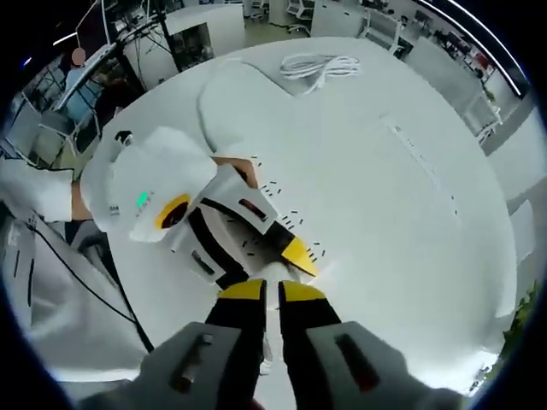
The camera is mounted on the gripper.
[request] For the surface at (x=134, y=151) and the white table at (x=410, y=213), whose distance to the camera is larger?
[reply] The white table at (x=410, y=213).
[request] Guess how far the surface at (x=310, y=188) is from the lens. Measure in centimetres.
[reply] About 24.7 centimetres.
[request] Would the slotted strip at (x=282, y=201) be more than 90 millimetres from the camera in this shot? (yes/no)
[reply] Yes.
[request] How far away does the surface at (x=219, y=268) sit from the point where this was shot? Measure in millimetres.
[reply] About 147 millimetres.
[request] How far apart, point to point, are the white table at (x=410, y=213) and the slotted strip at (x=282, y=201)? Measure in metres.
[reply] About 0.220 metres.
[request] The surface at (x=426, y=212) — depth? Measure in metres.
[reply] About 0.236 metres.
